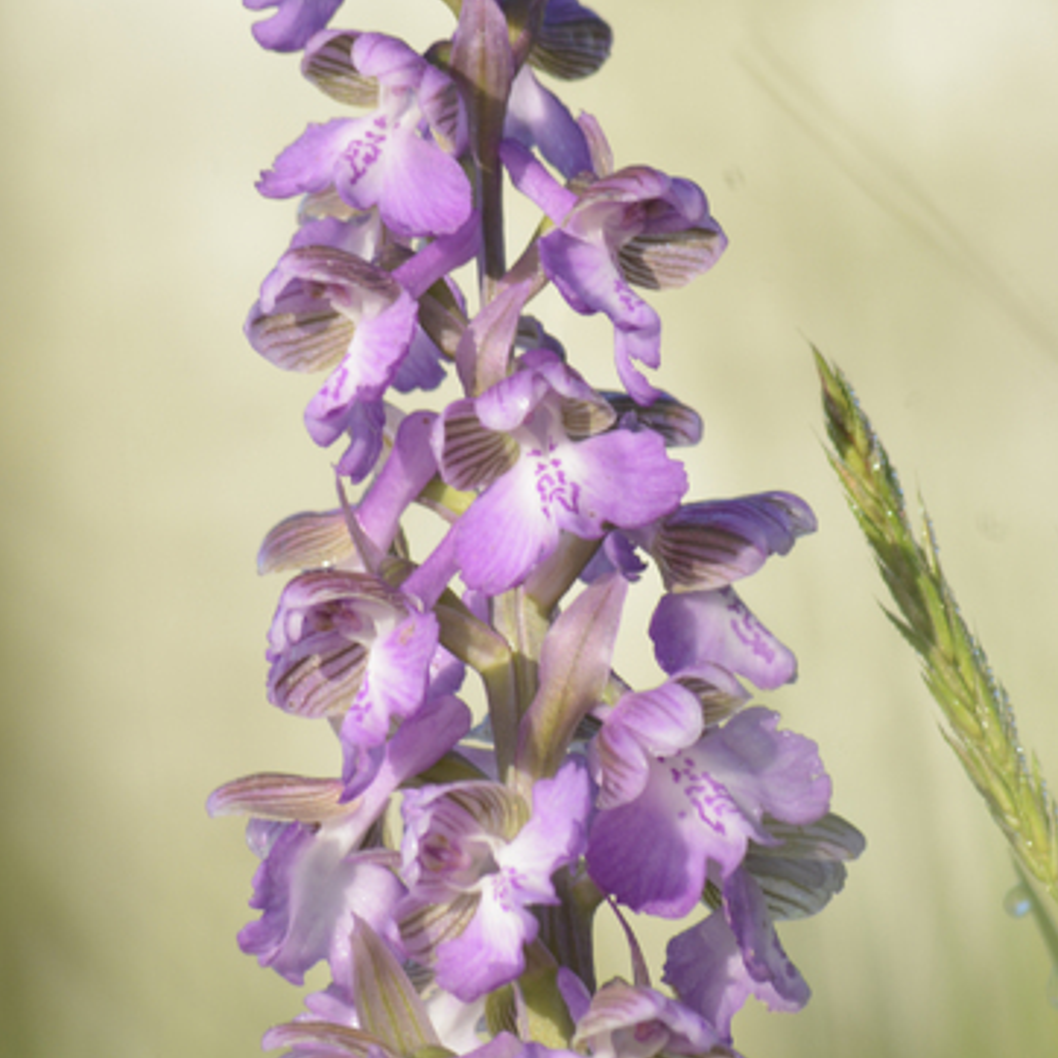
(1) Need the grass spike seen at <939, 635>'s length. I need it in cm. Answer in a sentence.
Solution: I'd put the grass spike seen at <939, 635> at 3.5 cm.
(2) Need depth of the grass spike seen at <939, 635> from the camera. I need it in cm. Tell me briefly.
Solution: Close to 13.0 cm.
